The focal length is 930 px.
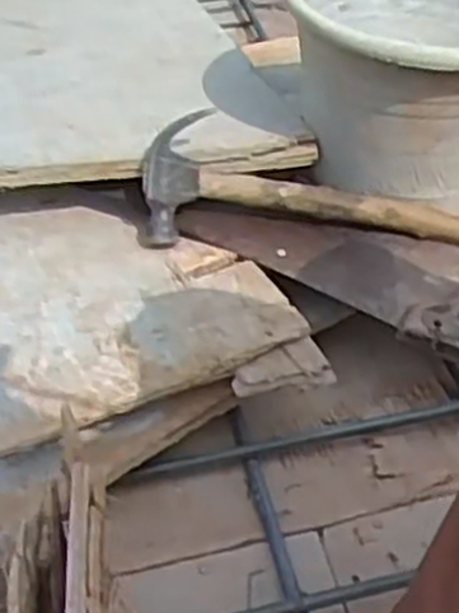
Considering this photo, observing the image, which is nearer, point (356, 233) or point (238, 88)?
point (356, 233)

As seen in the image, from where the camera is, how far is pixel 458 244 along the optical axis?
72.6 cm

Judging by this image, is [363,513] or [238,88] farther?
[238,88]

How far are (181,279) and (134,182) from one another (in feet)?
0.31

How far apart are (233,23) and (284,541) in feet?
2.73

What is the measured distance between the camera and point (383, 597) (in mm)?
560

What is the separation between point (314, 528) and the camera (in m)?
0.61

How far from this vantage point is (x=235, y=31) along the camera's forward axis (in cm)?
119.9

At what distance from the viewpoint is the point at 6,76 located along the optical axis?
0.79m

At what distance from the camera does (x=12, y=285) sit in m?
0.65

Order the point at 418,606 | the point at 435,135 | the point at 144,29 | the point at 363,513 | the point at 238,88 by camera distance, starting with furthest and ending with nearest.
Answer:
the point at 144,29
the point at 238,88
the point at 435,135
the point at 363,513
the point at 418,606

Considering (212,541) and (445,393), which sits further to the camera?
(445,393)

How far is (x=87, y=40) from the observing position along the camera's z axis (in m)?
0.89

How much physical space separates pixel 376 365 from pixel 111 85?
32.4 centimetres

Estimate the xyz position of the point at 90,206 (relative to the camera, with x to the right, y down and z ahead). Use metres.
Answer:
(-0.105, -0.076, 0.714)

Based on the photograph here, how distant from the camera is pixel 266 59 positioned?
102.2 cm

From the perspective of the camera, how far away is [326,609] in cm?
55.9

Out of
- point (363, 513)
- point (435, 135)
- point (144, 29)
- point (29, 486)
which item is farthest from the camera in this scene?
point (144, 29)

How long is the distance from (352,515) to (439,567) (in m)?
0.29

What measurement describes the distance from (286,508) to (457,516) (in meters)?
0.30

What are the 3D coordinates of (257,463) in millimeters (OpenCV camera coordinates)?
(20, 108, 640)

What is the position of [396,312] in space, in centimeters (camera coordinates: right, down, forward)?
(12.1, 0.4, 66.8)

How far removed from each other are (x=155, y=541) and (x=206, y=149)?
290 mm
